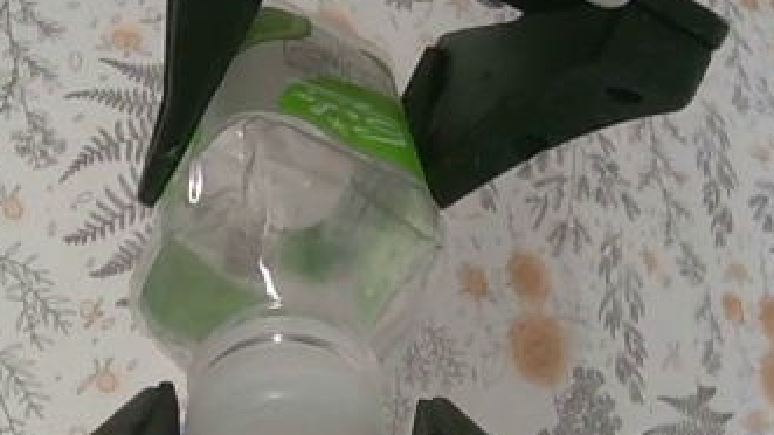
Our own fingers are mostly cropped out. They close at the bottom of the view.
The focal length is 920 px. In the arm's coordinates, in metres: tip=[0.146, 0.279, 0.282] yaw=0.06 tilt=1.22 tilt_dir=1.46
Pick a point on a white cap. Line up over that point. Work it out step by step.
White cap: pixel (284, 424)
Going straight down, the gripper lands at: (295, 416)
Gap right in the image ≈ -0.004 m
Gap up in the image ≈ -0.002 m
Image right, in the arm's axes = (cos(yaw), sin(yaw)) = (cos(0.06), sin(0.06)) = (0.998, 0.060)
Image up, in the arm's axes = (-sin(yaw), cos(yaw)) = (-0.060, 0.998)
Move = gap right * image right + gap up * image up = -0.004 * (0.998, 0.060) + (-0.002) * (-0.060, 0.998) = (-0.004, -0.002) m
Target = tip + move = (0.146, 0.279) + (-0.004, -0.002) = (0.142, 0.277) m
Length of the move = sqrt((-0.004)^2 + (-0.002)^2) = 0.004 m
Lined up before the move (within 0.02 m)? 0.004 < 0.02, so yes
